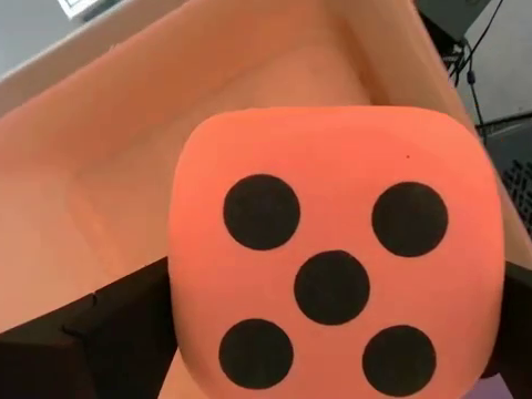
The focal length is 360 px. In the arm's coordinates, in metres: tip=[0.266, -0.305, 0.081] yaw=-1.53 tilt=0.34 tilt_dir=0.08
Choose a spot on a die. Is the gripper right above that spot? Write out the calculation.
Die: pixel (338, 255)
Spot straight below the gripper: (324, 262)
Gap right in the picture ~ 0.000 m
Gap up in the picture ~ 0.007 m
Picture right, in the arm's axes = (cos(yaw), sin(yaw)) = (cos(-1.53), sin(-1.53)) = (0.041, -0.999)
Picture up, in the arm's axes = (-sin(yaw), cos(yaw)) = (0.999, 0.041)
Move = gap right * picture right + gap up * picture up = 0.000 * (0.041, -0.999) + 0.007 * (0.999, 0.041) = (0.007, 0.000) m
Target = tip + move = (0.266, -0.305) + (0.007, 0.000) = (0.273, -0.305) m
Length of the move = sqrt(0.007**2 + 0.000**2) = 0.007 m
Lined up (within 0.02 m)? 0.007 < 0.02, so yes
